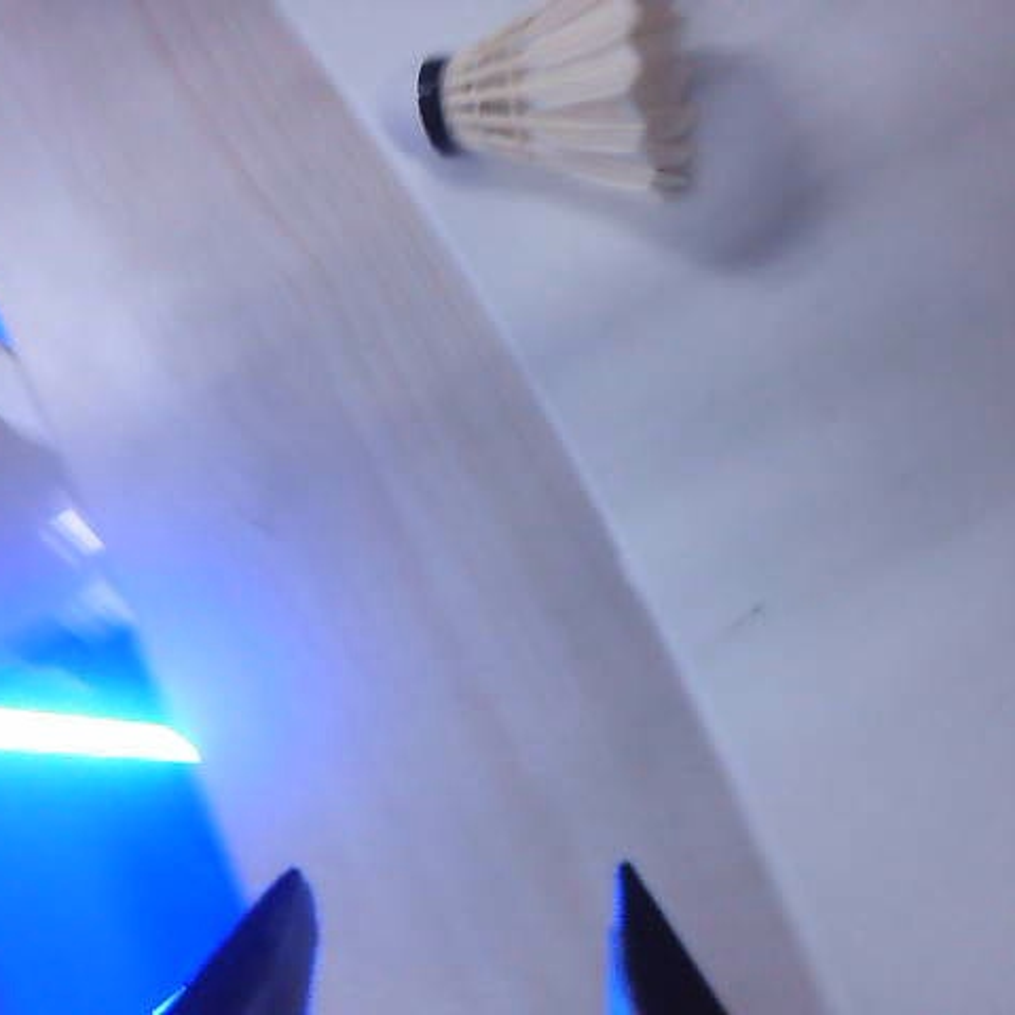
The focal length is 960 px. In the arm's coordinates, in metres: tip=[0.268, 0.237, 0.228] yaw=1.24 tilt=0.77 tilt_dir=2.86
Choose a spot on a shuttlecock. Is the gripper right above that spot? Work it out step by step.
Shuttlecock: pixel (576, 89)
Where the gripper would land: (563, 770)
Error right in the image ~ 0.003 m
Error up in the image ~ 0.179 m
Image right, in the arm's axes = (cos(yaw), sin(yaw)) = (cos(1.24), sin(1.24)) = (0.325, 0.946)
Image up, in the arm's axes = (-sin(yaw), cos(yaw)) = (-0.946, 0.325)
Move = error right * image right + error up * image up = 0.003 * (0.325, 0.946) + 0.179 * (-0.946, 0.325) = (-0.168, 0.061) m
Target = tip + move = (0.268, 0.237) + (-0.168, 0.061) = (0.100, 0.298) m
Length of the move = sqrt((-0.168)**2 + 0.061**2) = 0.179 m
Lined up (within 0.02 m)? 0.179 >= 0.02, so no
